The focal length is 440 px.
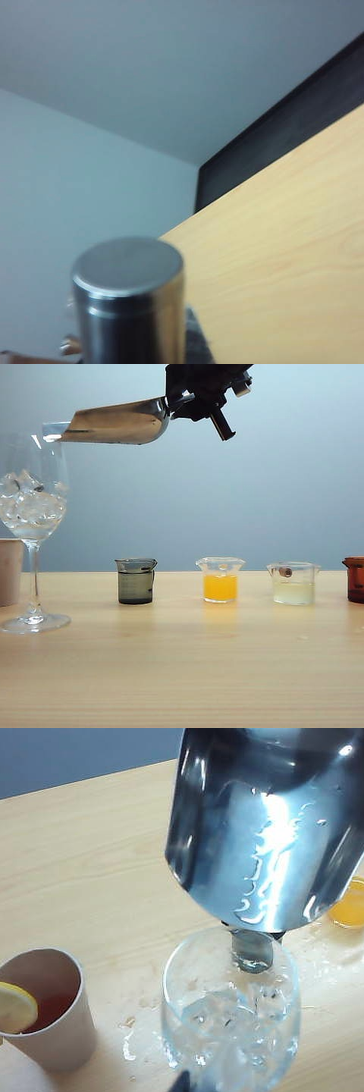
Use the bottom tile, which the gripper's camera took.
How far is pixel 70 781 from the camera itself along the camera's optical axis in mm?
1725

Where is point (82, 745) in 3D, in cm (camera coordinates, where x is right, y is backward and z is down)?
(-35.5, -165.7, -59.4)

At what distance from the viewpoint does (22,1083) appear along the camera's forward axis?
0.393 meters

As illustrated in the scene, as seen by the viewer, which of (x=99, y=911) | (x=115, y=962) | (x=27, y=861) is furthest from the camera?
(x=27, y=861)

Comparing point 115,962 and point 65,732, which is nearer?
point 115,962

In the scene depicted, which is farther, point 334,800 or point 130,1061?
point 130,1061

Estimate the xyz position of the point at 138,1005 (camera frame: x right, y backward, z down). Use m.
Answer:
(-0.041, -0.432, 0.092)

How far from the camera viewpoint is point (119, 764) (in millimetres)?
1754

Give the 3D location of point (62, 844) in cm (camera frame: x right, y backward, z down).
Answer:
(-15.6, -60.5, -8.6)

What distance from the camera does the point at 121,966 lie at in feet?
1.524

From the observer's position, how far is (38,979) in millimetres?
384

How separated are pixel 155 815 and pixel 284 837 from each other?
17.29 inches

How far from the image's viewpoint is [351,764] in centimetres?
21.1

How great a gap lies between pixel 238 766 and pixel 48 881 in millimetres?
385

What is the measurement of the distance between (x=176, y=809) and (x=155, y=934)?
277 mm

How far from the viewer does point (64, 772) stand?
5.571 ft

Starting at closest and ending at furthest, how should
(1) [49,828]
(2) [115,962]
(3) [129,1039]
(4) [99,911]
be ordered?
(3) [129,1039] < (2) [115,962] < (4) [99,911] < (1) [49,828]

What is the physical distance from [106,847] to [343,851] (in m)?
0.425

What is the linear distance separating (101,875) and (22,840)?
5.29 inches

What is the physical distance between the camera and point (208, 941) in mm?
228

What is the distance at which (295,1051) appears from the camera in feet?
1.236

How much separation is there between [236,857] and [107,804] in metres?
0.478

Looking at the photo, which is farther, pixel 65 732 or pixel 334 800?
pixel 65 732
